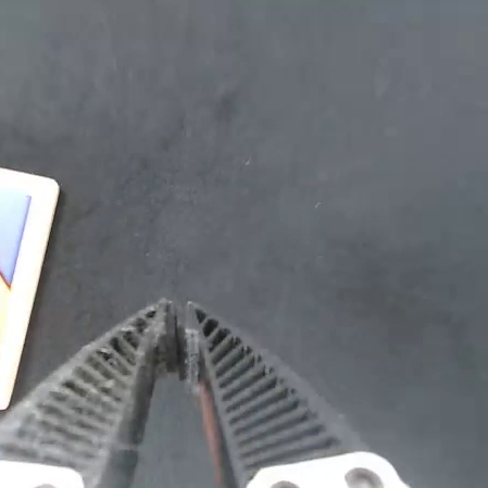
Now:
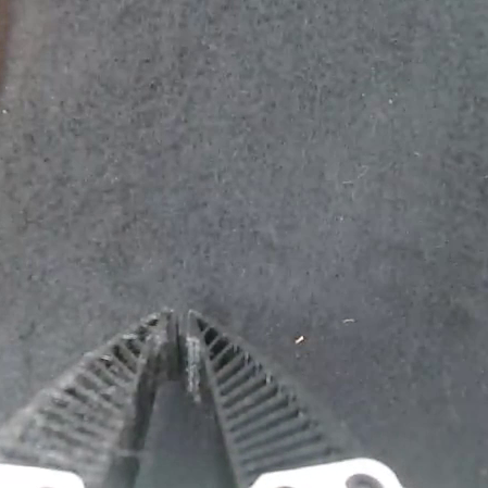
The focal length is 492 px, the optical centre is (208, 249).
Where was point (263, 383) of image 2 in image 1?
on the gripper
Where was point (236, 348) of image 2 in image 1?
on the gripper
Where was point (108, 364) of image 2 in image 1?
on the gripper
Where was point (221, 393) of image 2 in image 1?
on the gripper
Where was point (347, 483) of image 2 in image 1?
on the gripper
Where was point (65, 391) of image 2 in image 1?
on the gripper
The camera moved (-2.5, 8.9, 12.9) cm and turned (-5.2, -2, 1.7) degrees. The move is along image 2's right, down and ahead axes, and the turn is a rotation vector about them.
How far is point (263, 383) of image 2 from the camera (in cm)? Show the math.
In image 1: it moves with the camera, so can't triangulate
Depth ≈ 10.3 cm
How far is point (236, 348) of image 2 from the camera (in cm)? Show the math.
In image 1: it moves with the camera, so can't triangulate
Depth ≈ 11.4 cm
